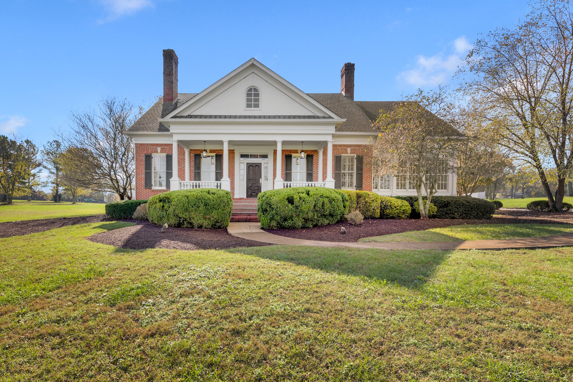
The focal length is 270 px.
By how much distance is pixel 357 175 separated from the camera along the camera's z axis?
50.5 feet

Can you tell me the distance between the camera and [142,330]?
2.84 m

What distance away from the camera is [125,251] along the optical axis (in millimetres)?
5750

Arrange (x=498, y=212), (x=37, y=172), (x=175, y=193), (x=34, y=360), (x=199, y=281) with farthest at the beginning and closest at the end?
1. (x=37, y=172)
2. (x=498, y=212)
3. (x=175, y=193)
4. (x=199, y=281)
5. (x=34, y=360)

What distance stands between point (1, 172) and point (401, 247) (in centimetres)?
3762

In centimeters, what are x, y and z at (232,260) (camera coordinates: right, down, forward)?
(-101, 129, 495)

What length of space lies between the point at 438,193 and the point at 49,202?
141 feet

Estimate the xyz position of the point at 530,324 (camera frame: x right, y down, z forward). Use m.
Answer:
(2.69, 1.47, 2.95)

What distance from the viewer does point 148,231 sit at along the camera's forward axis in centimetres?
820

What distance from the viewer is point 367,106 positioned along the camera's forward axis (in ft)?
61.8

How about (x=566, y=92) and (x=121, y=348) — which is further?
(x=566, y=92)

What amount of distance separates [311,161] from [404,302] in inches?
493

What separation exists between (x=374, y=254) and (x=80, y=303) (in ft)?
16.0

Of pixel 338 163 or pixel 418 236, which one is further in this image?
pixel 338 163

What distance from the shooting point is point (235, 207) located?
12344 millimetres

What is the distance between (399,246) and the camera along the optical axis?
6355mm

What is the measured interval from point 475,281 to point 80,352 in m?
5.02

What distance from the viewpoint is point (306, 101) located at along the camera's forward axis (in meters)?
14.0

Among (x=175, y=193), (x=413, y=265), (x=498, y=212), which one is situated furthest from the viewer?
(x=498, y=212)

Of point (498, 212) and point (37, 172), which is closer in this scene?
point (498, 212)

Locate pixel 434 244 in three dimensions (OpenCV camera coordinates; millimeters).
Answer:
(3688, 1331, 6621)

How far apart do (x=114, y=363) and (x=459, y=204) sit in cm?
1386

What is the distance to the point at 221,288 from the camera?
3648 millimetres
